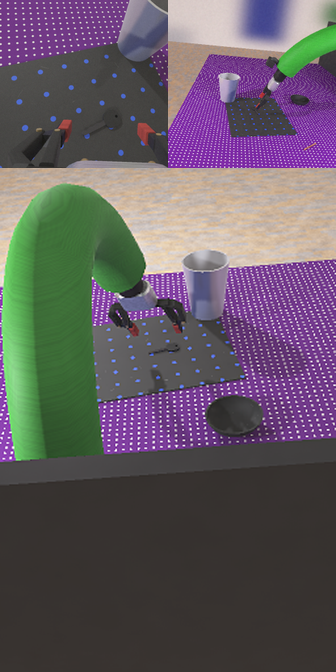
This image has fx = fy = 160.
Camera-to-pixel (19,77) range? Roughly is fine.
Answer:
222 millimetres
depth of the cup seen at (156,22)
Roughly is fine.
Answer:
163 millimetres
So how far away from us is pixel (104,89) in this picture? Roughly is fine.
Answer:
229 millimetres
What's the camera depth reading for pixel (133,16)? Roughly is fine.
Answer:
183 millimetres
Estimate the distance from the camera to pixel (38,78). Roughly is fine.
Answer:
225 millimetres
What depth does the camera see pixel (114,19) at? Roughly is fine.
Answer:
284 millimetres
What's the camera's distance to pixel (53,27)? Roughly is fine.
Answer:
262 millimetres
